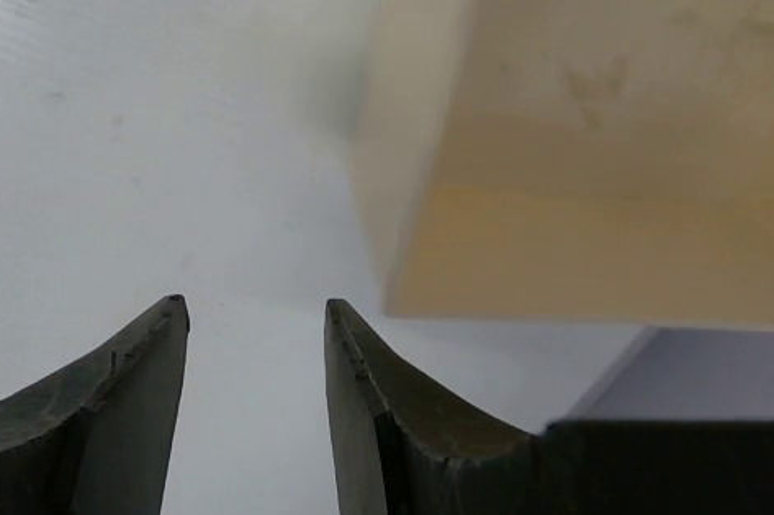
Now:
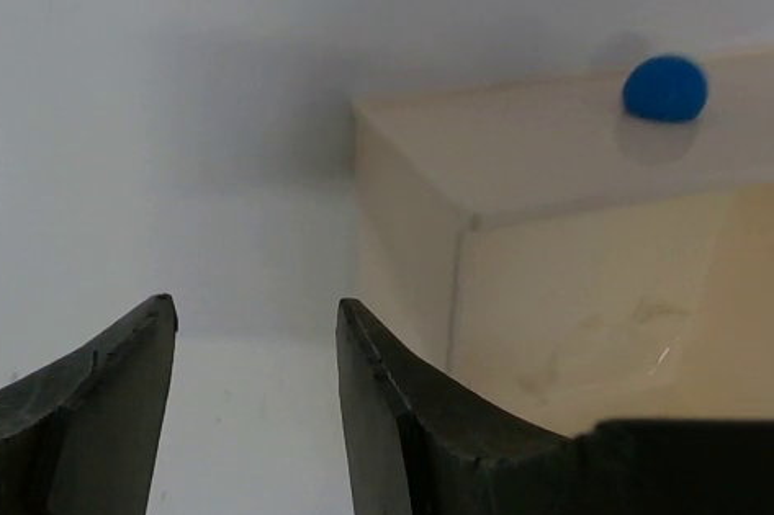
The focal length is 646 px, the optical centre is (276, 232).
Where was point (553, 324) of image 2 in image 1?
[630, 6]
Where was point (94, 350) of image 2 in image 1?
on the gripper
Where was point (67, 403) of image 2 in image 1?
on the gripper
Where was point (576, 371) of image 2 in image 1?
[638, 97]
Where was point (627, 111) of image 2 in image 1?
out of view
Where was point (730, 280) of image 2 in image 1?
out of view
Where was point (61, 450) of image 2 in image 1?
on the gripper
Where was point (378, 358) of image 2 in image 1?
on the gripper
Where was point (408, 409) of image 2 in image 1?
on the gripper
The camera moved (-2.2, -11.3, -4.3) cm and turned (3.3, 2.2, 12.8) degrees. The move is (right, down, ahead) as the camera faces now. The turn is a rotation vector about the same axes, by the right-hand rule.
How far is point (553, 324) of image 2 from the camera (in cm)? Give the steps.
In image 1: (630, 6)
Lens distortion: small
Without the rotation = (630, 6) rotated by (-3.3, -2.2, -12.8) degrees = (540, -16)
Disparity in y = -16 - 324 = -340 px
Pixels from centre = -16 - 232 = -248 px
Depth = (focal length * move down - pixels from centre * move ahead) / disparity = (646 * (-11.3) - (-248) * (-4.3)) / (-340) = (-7299.8 - 1066.4) / (-340) = -8366.2 / (-340) = 24.6 cm
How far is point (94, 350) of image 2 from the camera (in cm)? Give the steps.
In image 1: it moves with the camera, so can't triangulate
Depth: about 10.8 cm
